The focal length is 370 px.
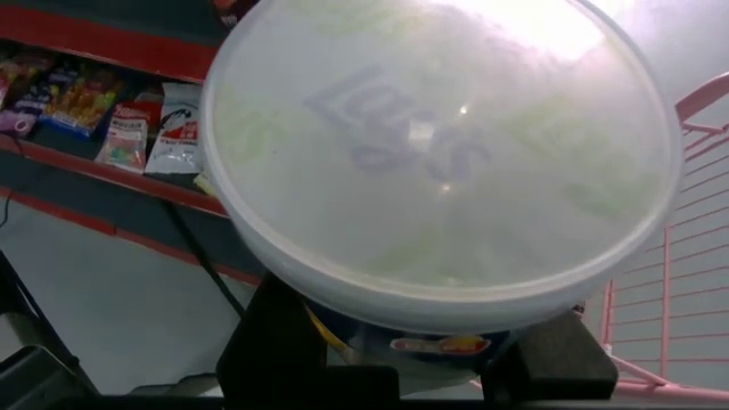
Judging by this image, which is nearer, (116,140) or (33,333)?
(33,333)

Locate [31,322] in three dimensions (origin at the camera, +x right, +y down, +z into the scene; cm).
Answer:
(-36.4, 12.8, 41.0)

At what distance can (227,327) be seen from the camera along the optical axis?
114.1cm

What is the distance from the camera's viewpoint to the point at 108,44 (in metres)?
0.42

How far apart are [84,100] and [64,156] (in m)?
0.14

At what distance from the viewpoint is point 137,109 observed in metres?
0.85

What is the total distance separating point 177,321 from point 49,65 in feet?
2.60

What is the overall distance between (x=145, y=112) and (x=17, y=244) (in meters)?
0.92

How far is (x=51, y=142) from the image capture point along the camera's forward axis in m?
0.87

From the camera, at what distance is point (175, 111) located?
83.4 cm

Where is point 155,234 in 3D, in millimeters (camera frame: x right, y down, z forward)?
(-665, 90, 1195)

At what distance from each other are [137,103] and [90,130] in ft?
0.39

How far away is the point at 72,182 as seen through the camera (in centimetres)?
130.4

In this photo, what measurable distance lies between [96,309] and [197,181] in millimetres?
758

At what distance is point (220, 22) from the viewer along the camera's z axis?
0.38m

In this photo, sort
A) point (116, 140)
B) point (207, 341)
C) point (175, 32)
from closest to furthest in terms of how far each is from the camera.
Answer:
point (175, 32) < point (116, 140) < point (207, 341)

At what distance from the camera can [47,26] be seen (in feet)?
1.42

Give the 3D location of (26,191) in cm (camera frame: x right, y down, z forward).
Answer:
(-117.6, -5.1, 130.4)

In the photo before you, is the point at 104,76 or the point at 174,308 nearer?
the point at 104,76

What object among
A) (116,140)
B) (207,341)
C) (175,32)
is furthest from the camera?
(207,341)

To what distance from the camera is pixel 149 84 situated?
0.92 metres

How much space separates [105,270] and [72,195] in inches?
11.54

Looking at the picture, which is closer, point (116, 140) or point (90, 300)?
point (116, 140)
